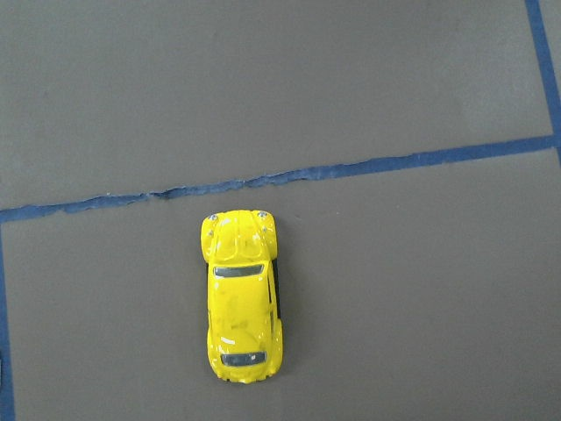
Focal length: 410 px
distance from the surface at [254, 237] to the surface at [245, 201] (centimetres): 3.6
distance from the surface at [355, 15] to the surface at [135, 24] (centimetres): 15.7
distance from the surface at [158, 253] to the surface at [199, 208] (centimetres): 4.1
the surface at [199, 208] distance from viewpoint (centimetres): 27.8
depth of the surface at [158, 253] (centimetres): 27.5
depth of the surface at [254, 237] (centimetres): 25.2
